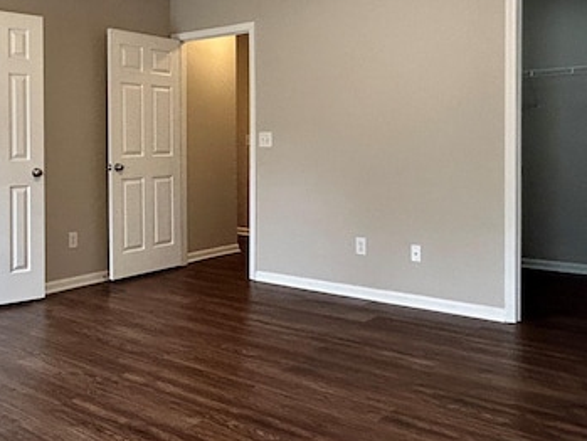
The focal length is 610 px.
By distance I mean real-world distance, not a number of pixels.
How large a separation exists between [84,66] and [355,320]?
2.90 metres

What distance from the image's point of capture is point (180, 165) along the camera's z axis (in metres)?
5.59

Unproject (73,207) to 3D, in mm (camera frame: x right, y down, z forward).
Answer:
(-1787, -99, 4802)

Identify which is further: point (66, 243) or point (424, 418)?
point (66, 243)

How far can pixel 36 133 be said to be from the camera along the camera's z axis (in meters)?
4.34

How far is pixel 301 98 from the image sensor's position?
4.85 metres

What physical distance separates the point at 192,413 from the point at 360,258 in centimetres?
231

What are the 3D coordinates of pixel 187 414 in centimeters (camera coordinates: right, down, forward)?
(-45, 81, 263)

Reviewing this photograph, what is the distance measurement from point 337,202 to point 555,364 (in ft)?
6.16

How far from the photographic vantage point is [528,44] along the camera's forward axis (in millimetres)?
5776

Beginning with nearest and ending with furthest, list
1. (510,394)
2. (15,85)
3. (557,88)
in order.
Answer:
(510,394)
(15,85)
(557,88)

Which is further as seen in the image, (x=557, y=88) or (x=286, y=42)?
(x=557, y=88)

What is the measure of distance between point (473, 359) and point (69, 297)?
284 centimetres

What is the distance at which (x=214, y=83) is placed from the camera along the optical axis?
617 cm

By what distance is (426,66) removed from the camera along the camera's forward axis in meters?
4.29

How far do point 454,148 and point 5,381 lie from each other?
307 cm

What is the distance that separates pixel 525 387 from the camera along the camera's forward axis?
10.1ft

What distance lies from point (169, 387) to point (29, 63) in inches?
107

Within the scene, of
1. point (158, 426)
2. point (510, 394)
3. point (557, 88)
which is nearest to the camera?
point (158, 426)

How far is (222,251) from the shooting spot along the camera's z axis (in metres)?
6.39

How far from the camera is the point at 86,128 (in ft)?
15.9

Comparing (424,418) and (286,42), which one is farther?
(286,42)

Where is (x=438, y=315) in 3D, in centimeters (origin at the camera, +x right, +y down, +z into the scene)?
(93, 61, 432)
